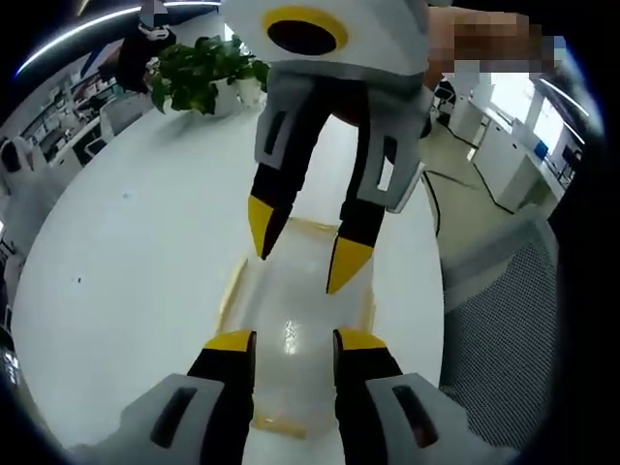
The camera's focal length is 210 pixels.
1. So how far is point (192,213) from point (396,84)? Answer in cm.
Best guess: 31.9 cm.
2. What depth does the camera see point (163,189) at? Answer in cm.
Depth: 33.2 cm.
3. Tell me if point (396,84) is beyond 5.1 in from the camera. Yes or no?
no
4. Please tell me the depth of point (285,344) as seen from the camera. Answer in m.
About 0.193 m.
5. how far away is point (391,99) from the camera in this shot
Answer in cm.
Maybe 7.4 cm.
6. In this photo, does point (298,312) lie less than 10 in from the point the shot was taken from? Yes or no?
yes
